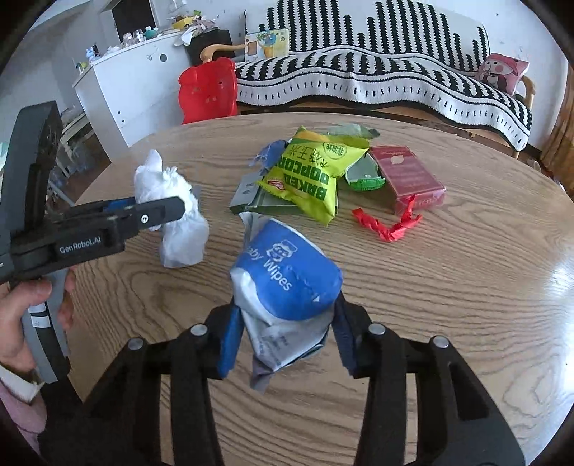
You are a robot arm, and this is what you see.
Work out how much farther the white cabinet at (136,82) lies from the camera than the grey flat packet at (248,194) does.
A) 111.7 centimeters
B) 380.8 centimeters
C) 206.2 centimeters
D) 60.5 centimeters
D)
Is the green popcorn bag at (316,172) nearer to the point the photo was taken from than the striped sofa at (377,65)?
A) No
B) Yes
B)
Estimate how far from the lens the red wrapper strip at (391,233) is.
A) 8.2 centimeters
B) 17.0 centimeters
B)
